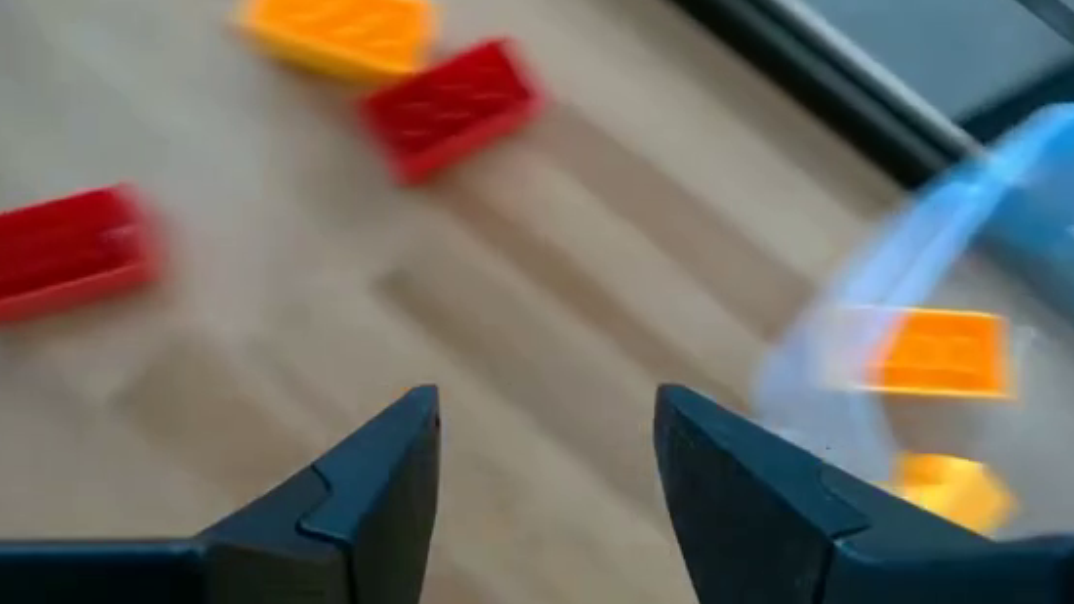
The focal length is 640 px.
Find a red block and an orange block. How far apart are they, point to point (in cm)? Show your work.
Red block: at (436, 116), depth ≈ 23.9 cm
Orange block: at (944, 356), depth ≈ 24.0 cm
Difference across the image ≈ 21.4 cm
Depth difference = 24.0 - 23.9 = 0.1 cm
Total distance = √(difference across the image² + depth difference²) = √(21.4² + 0.1²) = 21.4 cm
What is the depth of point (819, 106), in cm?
27.8
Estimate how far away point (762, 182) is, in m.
0.277
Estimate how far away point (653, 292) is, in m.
0.261
